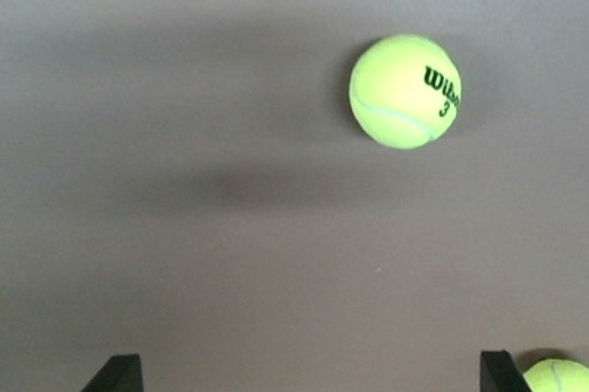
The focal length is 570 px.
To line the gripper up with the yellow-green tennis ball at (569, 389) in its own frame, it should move 16cm to the right and 12cm down.
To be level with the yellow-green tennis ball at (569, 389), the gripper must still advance 20cm.
